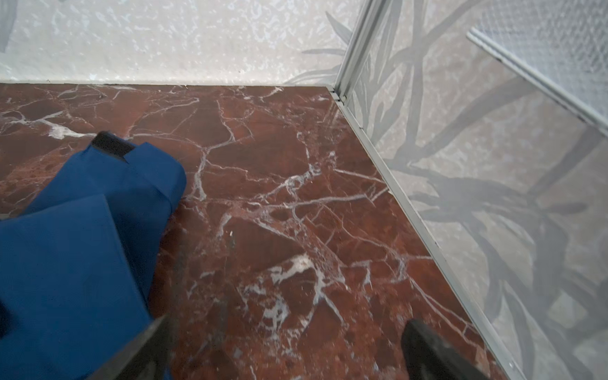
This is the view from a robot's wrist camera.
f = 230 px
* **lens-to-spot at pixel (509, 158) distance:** 30.5 cm
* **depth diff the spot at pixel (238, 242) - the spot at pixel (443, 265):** -5.8 cm
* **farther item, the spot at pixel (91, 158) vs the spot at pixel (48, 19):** the spot at pixel (48, 19)
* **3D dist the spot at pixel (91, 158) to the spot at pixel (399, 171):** 45.6 cm
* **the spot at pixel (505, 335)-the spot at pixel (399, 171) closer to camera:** the spot at pixel (505, 335)
